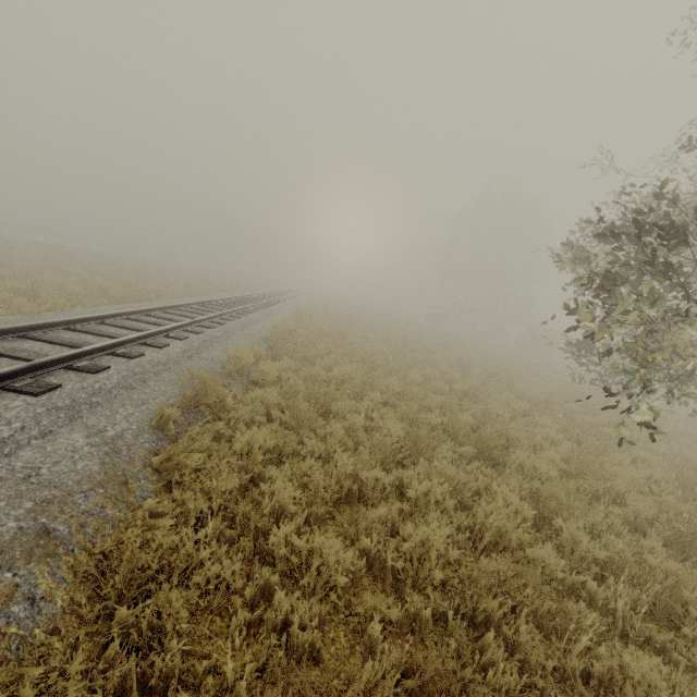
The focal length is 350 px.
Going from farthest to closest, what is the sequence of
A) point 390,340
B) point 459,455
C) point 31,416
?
point 390,340, point 459,455, point 31,416

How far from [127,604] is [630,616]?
15.7ft

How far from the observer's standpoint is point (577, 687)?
9.56ft

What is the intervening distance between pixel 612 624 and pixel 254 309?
1623 cm

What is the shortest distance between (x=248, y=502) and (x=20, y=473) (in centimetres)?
219

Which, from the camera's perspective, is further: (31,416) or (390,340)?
(390,340)

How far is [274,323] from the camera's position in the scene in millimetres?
15680

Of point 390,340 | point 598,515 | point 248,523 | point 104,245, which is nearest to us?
point 248,523

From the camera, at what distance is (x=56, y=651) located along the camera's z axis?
7.72 ft

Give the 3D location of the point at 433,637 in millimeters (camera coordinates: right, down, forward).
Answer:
(776, 2624, 3162)

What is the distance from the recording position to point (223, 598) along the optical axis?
309 centimetres

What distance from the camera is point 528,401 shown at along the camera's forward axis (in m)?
12.6

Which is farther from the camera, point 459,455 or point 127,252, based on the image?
point 127,252

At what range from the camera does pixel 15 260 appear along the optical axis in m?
16.9

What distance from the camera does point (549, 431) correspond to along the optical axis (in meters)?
8.49

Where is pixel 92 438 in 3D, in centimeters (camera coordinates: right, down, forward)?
(-298, 104, 404)

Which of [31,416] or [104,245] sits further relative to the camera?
[104,245]

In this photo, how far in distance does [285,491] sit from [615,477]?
6.76 meters

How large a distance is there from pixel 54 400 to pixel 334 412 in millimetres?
4439

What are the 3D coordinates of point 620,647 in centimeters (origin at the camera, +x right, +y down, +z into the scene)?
(252, 277, 323)

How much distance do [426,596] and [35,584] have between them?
3.24 metres

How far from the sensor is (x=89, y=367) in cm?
555

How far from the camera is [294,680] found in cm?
208
